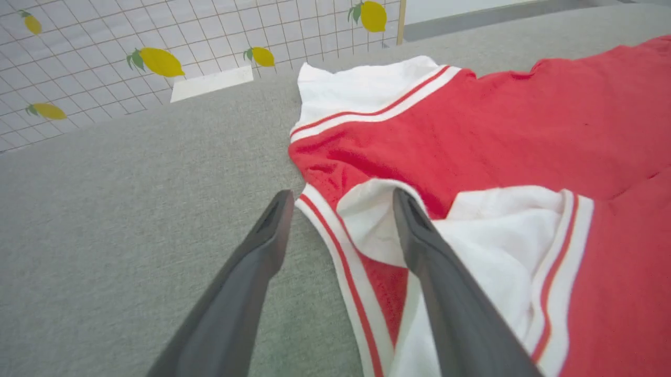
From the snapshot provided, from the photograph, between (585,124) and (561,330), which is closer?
(561,330)

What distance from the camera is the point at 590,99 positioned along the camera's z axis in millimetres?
197

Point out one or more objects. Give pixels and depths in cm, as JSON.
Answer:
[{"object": "lemon-patterned grid wall", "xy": [158, 60], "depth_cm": 63.1}]

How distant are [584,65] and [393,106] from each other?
7.70 inches

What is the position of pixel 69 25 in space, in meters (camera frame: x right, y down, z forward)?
(-0.579, -0.337, 0.519)

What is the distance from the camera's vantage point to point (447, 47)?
28.2 cm

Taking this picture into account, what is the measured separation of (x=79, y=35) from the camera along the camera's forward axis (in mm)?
539

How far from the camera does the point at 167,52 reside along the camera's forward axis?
62.3 cm

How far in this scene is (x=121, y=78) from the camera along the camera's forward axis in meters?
0.636

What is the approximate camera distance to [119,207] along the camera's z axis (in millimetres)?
175

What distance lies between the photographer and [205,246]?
0.492 ft

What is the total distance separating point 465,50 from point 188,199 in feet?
0.992

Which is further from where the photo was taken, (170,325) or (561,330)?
(170,325)

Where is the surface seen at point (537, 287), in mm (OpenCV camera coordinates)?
(92, 50, 112)

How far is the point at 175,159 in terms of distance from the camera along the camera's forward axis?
0.200 m

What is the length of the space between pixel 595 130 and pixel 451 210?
0.146 metres

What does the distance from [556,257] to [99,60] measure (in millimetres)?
884

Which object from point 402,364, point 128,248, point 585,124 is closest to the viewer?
point 402,364
